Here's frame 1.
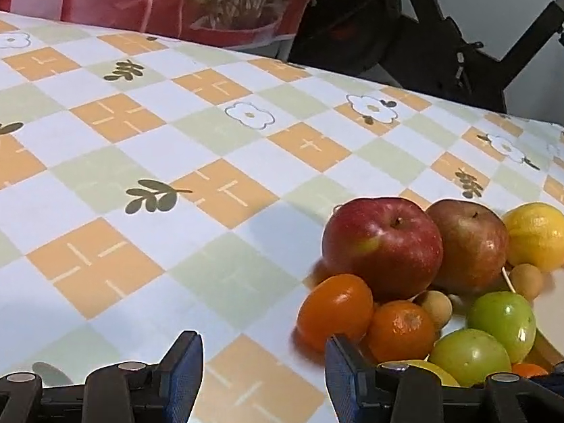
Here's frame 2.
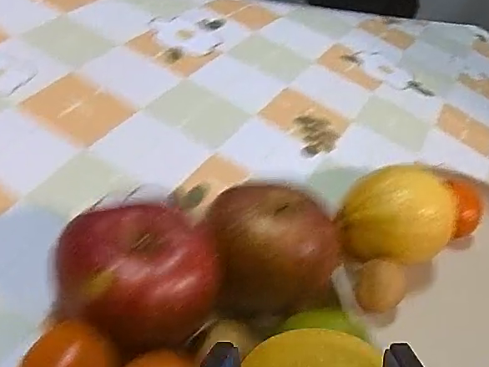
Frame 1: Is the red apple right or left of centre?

right

